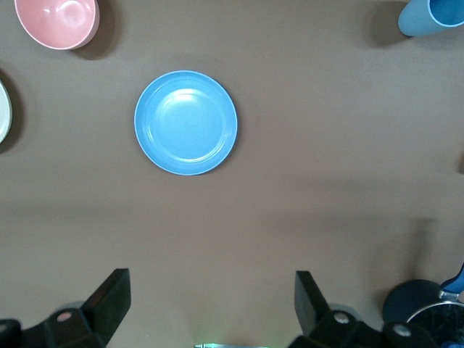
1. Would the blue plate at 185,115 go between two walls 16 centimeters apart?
No.
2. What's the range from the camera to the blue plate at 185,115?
About 55.1 centimeters.
